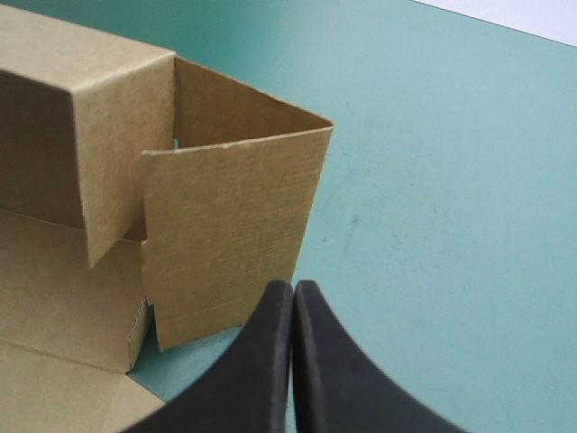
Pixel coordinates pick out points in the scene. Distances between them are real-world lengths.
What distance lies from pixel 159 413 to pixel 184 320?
0.866 ft

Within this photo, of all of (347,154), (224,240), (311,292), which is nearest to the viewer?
(311,292)

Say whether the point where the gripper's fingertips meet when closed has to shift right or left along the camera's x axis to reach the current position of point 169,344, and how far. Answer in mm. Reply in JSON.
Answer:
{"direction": "left", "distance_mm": 88}

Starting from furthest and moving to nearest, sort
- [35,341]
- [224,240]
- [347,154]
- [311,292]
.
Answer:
[347,154], [35,341], [224,240], [311,292]

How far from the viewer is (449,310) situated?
384 millimetres

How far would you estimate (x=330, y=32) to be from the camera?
552 mm

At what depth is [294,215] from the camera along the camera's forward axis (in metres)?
0.289

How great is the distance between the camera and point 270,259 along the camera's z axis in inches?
12.23

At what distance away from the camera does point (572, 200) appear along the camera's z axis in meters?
0.460

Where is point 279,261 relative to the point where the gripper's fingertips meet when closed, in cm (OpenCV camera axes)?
(-0.7, 1.5, 19.5)

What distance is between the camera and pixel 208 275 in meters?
0.291

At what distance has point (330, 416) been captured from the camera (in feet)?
0.206

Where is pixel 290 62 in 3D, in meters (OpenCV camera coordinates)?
(0.004, -0.154, 0.518)

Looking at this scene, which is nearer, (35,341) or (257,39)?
(35,341)

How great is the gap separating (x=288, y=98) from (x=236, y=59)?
0.262ft

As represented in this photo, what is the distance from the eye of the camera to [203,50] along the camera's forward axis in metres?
0.512

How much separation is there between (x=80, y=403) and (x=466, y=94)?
488mm

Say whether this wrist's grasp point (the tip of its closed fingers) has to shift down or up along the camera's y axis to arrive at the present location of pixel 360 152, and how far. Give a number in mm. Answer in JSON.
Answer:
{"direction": "up", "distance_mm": 77}

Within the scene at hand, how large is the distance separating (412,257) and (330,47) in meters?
0.277

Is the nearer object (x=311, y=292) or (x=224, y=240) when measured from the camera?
(x=311, y=292)

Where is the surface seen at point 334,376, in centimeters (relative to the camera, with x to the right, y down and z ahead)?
(0.8, 3.0, 7.5)

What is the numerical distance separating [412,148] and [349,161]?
73 millimetres

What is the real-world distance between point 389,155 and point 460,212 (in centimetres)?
9.0

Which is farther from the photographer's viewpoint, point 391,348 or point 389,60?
point 389,60

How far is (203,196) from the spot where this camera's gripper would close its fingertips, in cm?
13.0

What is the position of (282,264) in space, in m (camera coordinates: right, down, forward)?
(-0.004, 0.050, 0.323)

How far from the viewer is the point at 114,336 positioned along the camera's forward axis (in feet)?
1.125
